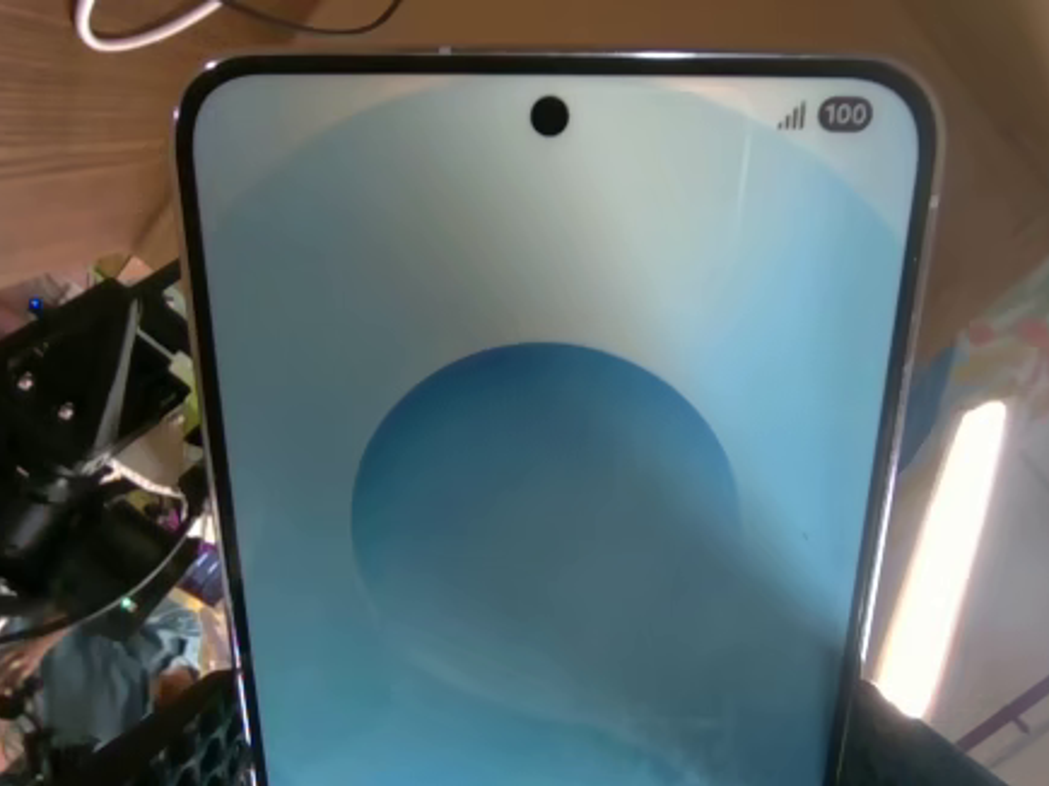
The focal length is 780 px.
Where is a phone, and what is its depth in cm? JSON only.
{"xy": [553, 264], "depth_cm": 7.6}
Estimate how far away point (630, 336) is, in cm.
7.8
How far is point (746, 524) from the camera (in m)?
0.084
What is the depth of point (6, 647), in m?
0.432
